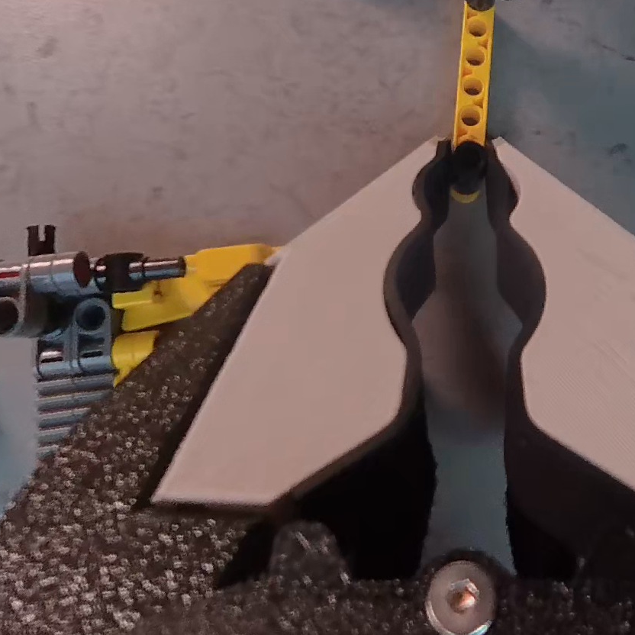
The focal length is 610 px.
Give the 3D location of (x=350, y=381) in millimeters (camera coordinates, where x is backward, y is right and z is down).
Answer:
(-81, 5, 7)

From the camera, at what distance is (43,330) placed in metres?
0.147

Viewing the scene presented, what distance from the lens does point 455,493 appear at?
0.470ft

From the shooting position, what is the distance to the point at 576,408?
7.1 cm

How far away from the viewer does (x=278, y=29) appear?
155 mm

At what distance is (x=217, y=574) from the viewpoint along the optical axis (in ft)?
0.219

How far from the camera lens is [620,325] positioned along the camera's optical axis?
0.078 meters

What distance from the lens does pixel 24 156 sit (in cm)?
16.3

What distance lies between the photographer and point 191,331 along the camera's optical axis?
92 mm

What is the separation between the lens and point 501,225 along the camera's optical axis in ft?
0.401
